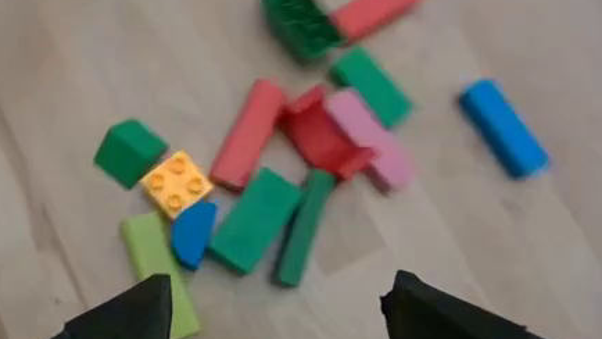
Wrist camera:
If someone blew on the yellow studded square from the side facing the middle of the photo, which way would it drift in the image, right or left? left
If you removed whichever of the yellow studded square or the blue long block at pixel [502, 128] is further left in the image, which would remain? the blue long block
Want the blue long block at pixel [502, 128] farther from the image centre? Push it from which side, right or left? left
If y increases upward from the bottom of the image, is the y of the yellow studded square minus the y of the blue long block at pixel [502, 128] positive or negative? negative
